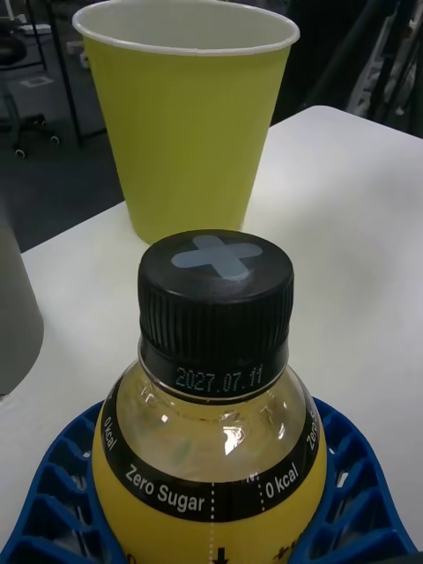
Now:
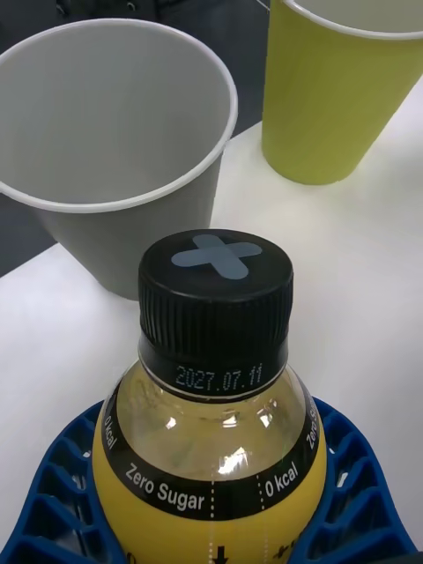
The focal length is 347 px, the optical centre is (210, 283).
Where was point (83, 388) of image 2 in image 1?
out of view
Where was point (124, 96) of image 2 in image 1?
out of view
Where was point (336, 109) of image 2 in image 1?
[177, 154]
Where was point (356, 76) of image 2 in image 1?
[182, 107]
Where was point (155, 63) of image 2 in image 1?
out of view
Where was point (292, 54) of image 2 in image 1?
[109, 94]
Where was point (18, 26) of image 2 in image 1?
out of view
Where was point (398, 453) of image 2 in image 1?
out of view
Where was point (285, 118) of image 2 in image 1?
[132, 176]
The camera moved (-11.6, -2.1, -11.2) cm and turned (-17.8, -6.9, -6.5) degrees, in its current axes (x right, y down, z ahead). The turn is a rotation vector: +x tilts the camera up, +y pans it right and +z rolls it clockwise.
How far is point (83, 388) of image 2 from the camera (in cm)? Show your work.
Match in image 1: out of view, so can't triangulate
Estimated depth ≈ 39.3 cm
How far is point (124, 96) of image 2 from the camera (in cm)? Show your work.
Match in image 1: out of view, so can't triangulate
Estimated depth ≈ 36.2 cm
